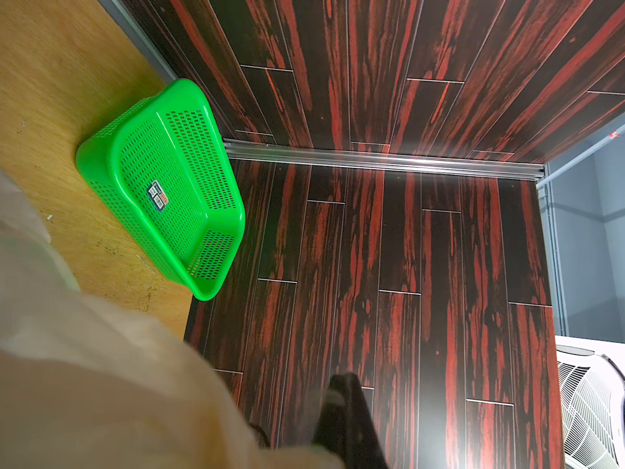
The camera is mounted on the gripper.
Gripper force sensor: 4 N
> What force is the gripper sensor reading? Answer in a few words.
4 N
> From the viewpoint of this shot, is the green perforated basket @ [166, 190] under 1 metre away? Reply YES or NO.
YES
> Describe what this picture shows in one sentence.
A bright green plastic basket with holes rests on a yellowish-brown wooden surface beside dark panels with red streaks, with a blurry pale object in the lower left corner.
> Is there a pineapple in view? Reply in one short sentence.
No, there is no pineapple in view.
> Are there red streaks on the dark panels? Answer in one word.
Yes
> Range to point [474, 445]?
Approximately 0.584 metres
